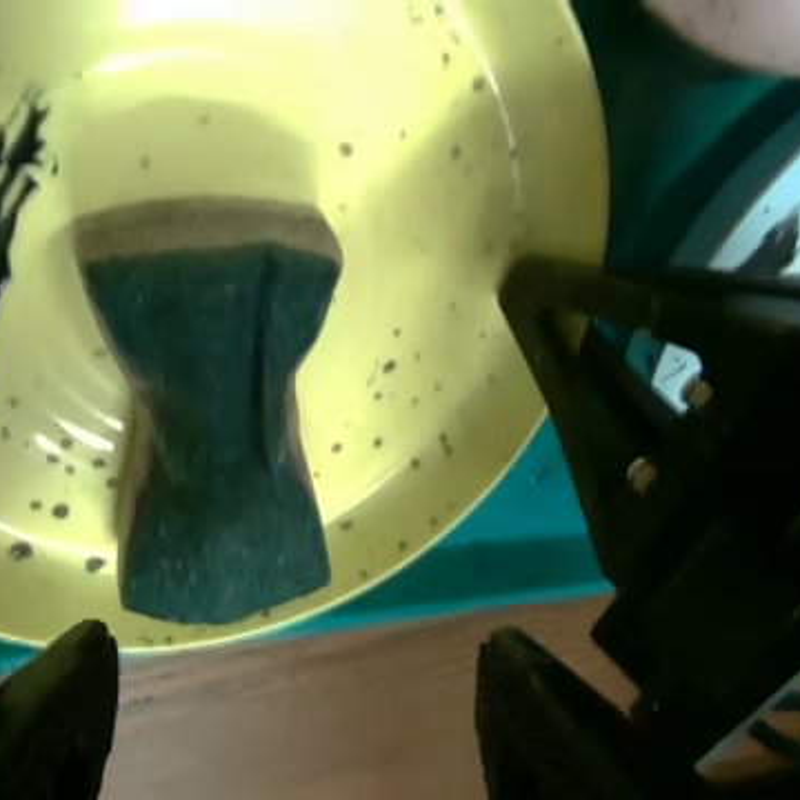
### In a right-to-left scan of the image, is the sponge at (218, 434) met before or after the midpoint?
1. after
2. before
1

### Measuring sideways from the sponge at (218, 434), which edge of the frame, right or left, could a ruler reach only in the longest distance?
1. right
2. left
1

